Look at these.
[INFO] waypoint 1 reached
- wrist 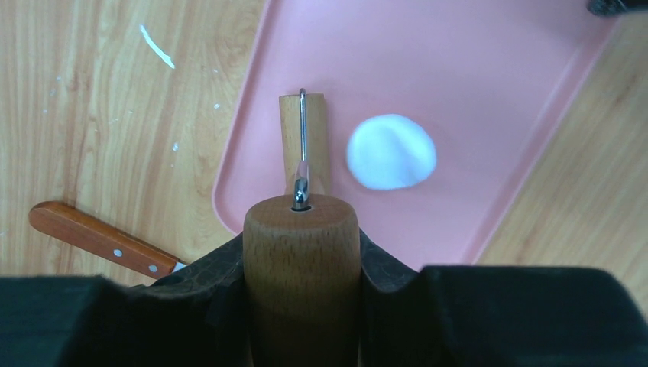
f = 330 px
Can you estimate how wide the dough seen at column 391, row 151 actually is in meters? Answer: 0.065
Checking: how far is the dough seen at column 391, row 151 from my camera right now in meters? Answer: 0.240
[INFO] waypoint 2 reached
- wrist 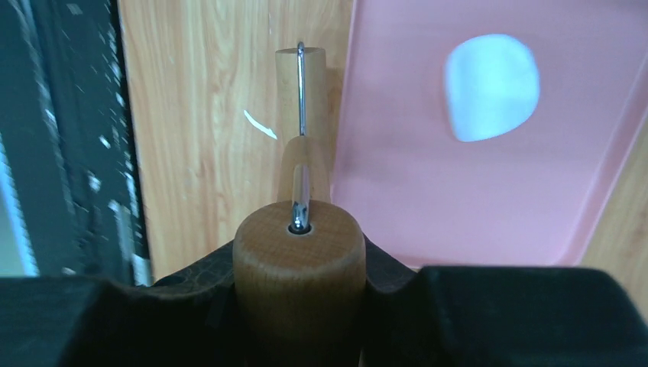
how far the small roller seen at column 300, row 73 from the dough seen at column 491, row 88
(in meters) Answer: 0.151
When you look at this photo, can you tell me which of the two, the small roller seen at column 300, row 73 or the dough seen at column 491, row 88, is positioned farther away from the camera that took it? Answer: dough
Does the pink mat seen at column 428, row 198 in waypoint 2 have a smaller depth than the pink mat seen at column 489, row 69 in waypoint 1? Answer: no
